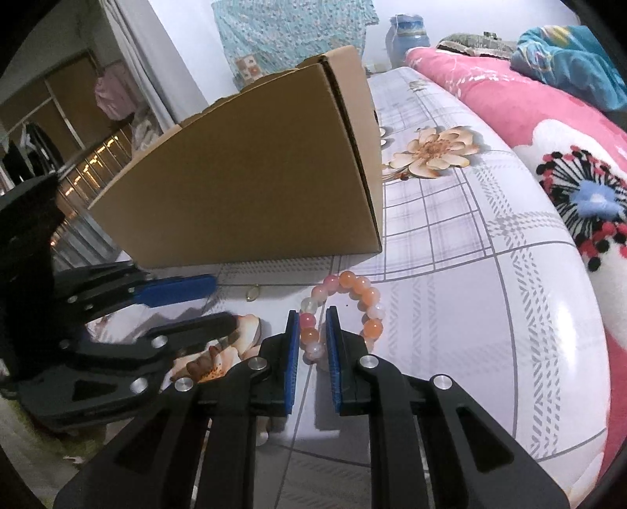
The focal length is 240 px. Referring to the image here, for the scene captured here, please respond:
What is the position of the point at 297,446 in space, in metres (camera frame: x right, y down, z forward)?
(-0.006, 0.091, 0.091)

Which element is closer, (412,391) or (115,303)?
(412,391)

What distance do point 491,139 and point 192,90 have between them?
1.953 m

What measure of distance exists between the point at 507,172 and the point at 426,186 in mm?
66

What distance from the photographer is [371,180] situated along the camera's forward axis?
126 mm

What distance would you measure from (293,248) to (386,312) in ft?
0.243

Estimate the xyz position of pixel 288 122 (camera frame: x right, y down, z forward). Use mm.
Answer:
(-9, -56, 88)

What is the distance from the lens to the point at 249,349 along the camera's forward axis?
137mm

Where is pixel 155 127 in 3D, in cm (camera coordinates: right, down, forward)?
(-129.3, -110.3, 147.9)

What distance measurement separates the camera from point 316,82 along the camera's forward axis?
72 mm

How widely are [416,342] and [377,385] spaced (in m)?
0.043

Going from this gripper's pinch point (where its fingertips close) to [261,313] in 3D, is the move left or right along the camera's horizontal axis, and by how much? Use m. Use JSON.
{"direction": "left", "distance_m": 0.033}

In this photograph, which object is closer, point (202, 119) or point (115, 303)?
point (202, 119)

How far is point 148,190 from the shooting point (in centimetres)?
13.4

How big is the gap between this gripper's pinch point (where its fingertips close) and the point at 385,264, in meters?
0.056

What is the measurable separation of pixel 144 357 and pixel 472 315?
0.488ft

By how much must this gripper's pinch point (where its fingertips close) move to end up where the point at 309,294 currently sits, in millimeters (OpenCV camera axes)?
(-2, -15, 18)

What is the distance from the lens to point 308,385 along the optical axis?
11.1cm

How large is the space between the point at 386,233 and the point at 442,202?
0.045m

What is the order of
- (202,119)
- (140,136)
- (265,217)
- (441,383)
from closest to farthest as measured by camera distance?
(441,383)
(202,119)
(265,217)
(140,136)

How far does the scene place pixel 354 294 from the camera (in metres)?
0.135

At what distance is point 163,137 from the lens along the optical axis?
287mm

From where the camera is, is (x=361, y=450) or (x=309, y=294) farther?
(x=309, y=294)

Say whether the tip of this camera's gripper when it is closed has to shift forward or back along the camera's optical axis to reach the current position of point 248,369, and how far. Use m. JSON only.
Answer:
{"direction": "back", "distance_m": 0.054}

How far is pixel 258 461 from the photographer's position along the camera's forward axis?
0.090m

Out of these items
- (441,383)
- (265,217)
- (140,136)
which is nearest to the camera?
(441,383)

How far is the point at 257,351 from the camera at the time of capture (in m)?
0.133
